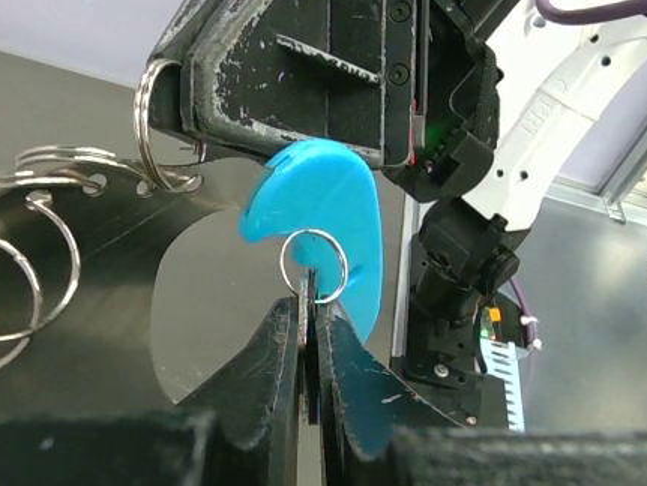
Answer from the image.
(1) Could you estimate how far the surface at (285, 9) is from the camera? [centimeters]
Solution: Approx. 13.7 centimetres
(2) What distance separates the surface at (475, 461) from the surface at (445, 26)? [centimeters]
Solution: Approx. 25.3 centimetres
(3) Going by depth from the camera, is the surface at (48, 138) the nearer one relative to the surface at (350, 30)?
Solution: Nope
(4) Say the depth of the surface at (340, 321). [centimeters]
Solution: Approx. 12.5 centimetres
(5) distance camera the surface at (475, 461)
[centimeters]
Solution: Approx. 3.3 centimetres
(6) Verify: the surface at (530, 174) has smaller depth from the camera than the surface at (445, 26).
Solution: Nope
